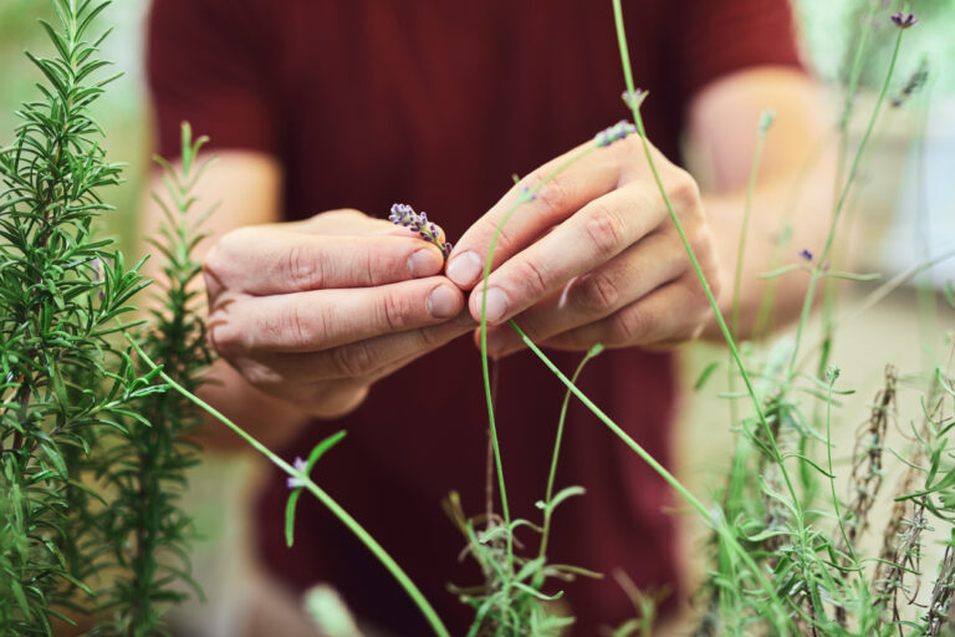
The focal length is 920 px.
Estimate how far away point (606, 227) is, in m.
0.34
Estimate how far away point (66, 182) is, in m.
0.31
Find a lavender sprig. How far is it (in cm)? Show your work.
Position in the image: (419, 225)
Edges: (392, 205), (450, 249)
Span in pixels = √((450 - 392)² + (249 - 205)²) = 73 px
Physical span ≈ 2.6 cm
Distance = focal length · physical span / span in pixels = 920 · 2.6 / 73 = 32.8 cm
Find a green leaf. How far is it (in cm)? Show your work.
Position in the image: (291, 516)
Edges: (287, 545), (294, 489)
Span in pixels = √((294 - 287)² + (545 - 489)²) = 56 px
Physical span ≈ 1.7 cm
Distance = focal length · physical span / span in pixels = 920 · 1.7 / 56 = 27.9 cm
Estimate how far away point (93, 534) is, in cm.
38.3
